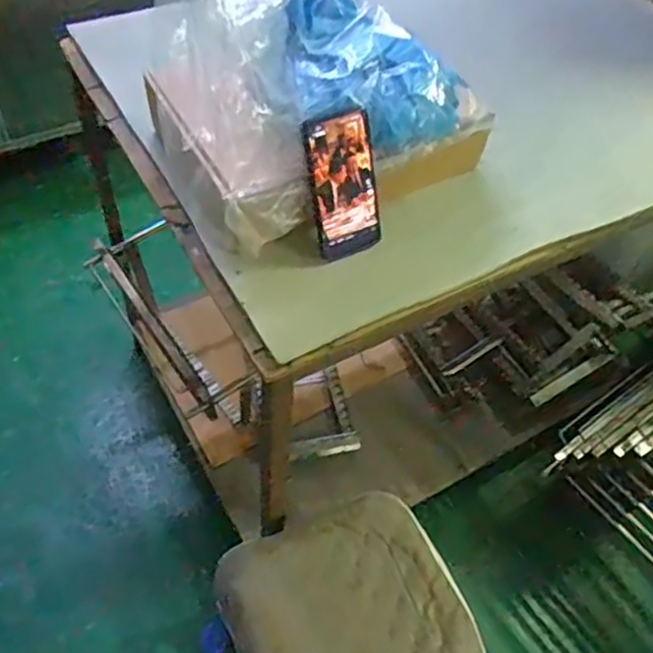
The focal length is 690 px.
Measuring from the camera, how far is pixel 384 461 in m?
1.458

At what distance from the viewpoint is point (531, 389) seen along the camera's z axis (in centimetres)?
152.0

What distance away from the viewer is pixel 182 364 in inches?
51.87

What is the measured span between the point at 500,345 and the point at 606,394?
247 millimetres

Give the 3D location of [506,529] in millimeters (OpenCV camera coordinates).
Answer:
(384, 432, 1463)

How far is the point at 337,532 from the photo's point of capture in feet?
3.242

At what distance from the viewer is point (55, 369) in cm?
151.4

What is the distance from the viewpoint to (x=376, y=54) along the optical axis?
0.759 metres

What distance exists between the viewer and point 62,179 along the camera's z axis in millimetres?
1512

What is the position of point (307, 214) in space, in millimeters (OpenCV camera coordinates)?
(-21, -124, 761)

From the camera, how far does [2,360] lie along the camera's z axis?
58.93 inches

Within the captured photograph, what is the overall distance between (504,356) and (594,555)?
45.3 centimetres

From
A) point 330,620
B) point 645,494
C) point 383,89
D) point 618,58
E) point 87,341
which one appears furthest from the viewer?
point 87,341

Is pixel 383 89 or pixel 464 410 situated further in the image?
pixel 464 410

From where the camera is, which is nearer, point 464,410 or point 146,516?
point 146,516

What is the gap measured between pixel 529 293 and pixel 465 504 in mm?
485

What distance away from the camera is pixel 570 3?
138.4 centimetres

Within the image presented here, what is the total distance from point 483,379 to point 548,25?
30.09 inches

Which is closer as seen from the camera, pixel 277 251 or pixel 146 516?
pixel 277 251

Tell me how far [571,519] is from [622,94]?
2.899ft

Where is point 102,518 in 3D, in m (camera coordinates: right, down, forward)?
(-0.451, 0.388, 1.385)

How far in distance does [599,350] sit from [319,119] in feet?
3.330

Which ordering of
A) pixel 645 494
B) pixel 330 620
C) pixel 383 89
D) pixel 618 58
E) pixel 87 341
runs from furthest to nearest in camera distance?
pixel 87 341, pixel 618 58, pixel 645 494, pixel 330 620, pixel 383 89
